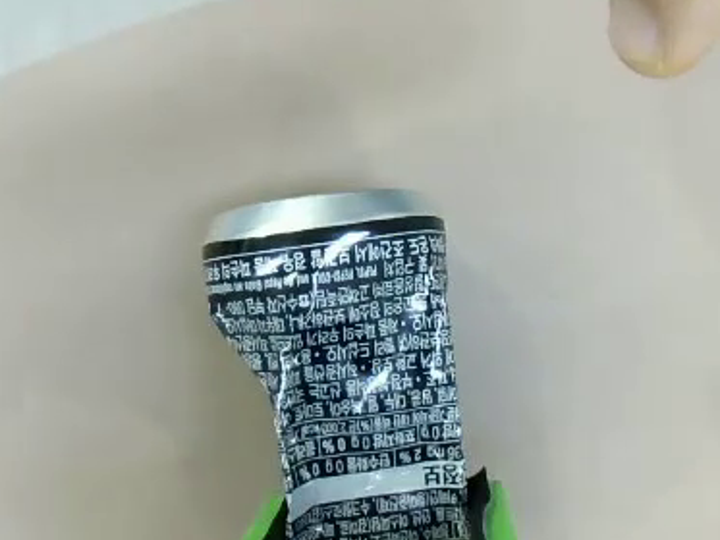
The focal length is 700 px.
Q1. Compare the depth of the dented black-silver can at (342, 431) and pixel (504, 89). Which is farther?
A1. pixel (504, 89)

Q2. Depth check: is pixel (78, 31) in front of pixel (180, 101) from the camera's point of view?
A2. no

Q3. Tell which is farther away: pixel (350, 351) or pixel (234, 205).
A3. pixel (234, 205)

